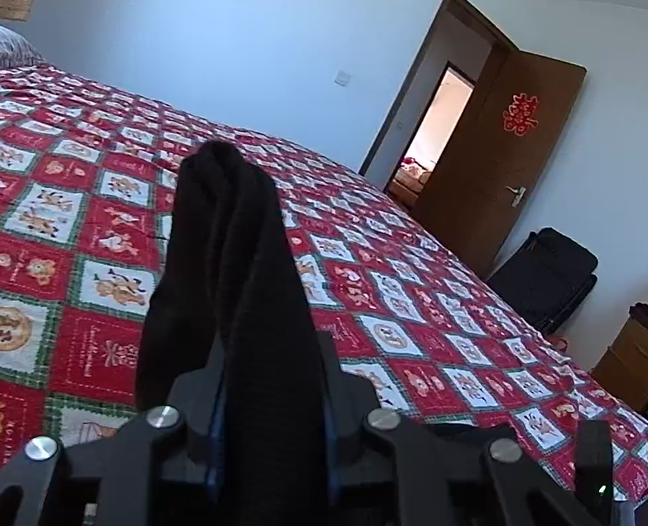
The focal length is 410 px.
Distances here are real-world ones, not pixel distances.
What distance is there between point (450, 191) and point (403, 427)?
3320 mm

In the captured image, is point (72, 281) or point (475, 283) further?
point (475, 283)

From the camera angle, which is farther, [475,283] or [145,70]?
[145,70]

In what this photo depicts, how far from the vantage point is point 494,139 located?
285.0 cm

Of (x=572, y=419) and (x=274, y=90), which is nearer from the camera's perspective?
(x=572, y=419)

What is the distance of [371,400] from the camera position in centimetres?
8.8

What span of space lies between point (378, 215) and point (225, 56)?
5.157ft

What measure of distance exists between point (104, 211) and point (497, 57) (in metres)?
3.455

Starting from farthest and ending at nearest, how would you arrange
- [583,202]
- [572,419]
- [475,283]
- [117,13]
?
[583,202] > [117,13] > [475,283] > [572,419]

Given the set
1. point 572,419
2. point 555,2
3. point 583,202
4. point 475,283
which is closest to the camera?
point 572,419

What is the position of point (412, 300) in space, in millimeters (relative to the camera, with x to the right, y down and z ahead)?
(166, 71, 739)

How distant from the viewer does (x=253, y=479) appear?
0.079 metres

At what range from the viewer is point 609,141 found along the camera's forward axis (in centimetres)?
212.8

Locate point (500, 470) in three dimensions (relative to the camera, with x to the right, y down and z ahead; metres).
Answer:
(0.034, 0.039, 0.064)

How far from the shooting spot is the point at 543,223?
8.259 feet

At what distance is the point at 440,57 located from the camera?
4.287m

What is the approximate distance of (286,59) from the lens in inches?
88.87

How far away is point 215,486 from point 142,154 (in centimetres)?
73.4

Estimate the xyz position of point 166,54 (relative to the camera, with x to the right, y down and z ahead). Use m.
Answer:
(-0.874, -1.193, 1.965)

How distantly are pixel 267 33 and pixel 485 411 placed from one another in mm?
2326

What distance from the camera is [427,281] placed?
0.891m

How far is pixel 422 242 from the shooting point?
120.4 cm

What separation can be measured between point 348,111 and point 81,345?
2605 mm
